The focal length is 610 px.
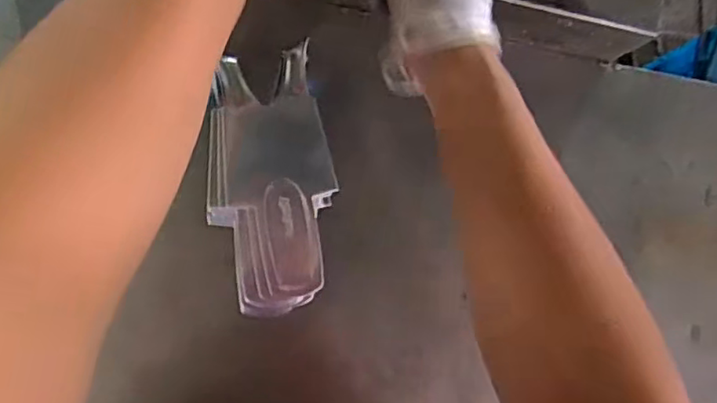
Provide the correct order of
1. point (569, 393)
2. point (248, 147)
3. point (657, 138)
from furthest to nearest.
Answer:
point (657, 138), point (248, 147), point (569, 393)

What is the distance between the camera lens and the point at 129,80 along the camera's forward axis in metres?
0.228

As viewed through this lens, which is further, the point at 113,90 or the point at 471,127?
the point at 471,127

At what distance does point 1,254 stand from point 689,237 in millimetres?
489

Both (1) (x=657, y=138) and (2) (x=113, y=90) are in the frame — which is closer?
(2) (x=113, y=90)

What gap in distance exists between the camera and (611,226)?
0.497 meters

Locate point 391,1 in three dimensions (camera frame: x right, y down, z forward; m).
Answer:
(0.016, -0.101, 0.305)

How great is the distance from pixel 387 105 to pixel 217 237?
0.543 feet

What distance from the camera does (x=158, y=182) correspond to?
0.244 m

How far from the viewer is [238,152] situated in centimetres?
41.1

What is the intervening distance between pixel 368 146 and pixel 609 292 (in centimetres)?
24.7

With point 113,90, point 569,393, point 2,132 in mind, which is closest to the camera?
point 2,132

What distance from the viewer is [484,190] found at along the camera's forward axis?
11.75 inches

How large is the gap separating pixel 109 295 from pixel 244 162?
19.4 centimetres

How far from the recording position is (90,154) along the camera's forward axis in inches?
8.44

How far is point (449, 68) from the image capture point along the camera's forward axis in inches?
11.63

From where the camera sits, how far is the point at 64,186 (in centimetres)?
20.7

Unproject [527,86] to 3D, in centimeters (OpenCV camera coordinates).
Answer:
(15.4, -10.5, 55.5)

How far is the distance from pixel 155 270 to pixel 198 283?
1.23 inches

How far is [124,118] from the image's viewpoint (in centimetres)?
22.6

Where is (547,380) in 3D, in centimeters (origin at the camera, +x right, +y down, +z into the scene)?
(8.6, 8.1, 27.5)

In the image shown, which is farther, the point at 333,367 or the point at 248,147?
the point at 333,367

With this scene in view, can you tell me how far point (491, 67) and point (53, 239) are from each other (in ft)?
0.663
